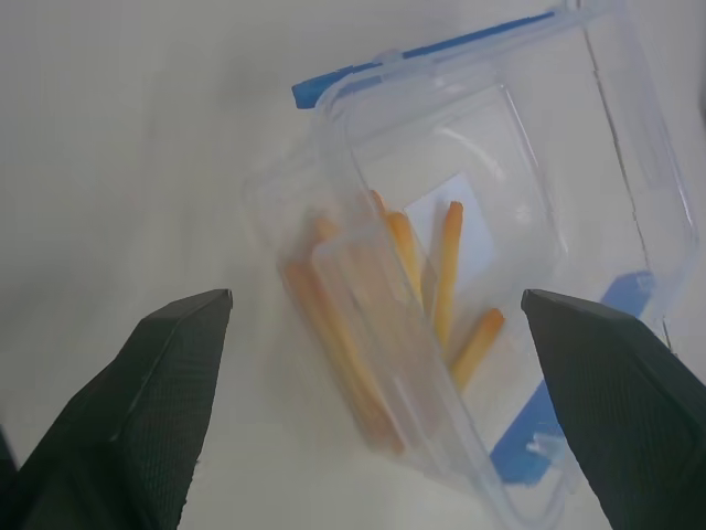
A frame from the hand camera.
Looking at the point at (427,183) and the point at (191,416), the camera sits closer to the point at (191,416).
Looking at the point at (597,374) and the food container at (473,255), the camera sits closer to the point at (597,374).
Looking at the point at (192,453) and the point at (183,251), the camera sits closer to the point at (192,453).
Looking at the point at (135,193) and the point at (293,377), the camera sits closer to the point at (135,193).
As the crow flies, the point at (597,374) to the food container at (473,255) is 0.130 metres.
